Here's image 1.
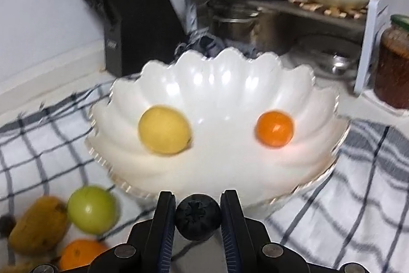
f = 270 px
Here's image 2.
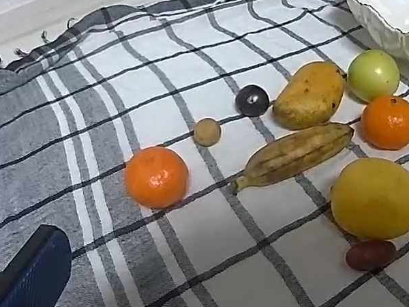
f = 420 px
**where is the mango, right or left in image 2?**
right

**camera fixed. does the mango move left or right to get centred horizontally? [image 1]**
right

